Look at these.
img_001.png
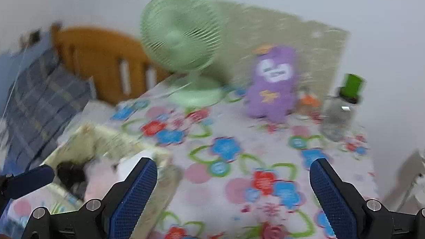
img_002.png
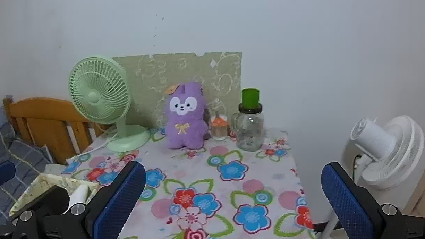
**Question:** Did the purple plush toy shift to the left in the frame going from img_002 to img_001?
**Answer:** no

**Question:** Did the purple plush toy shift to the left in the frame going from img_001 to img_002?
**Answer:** yes

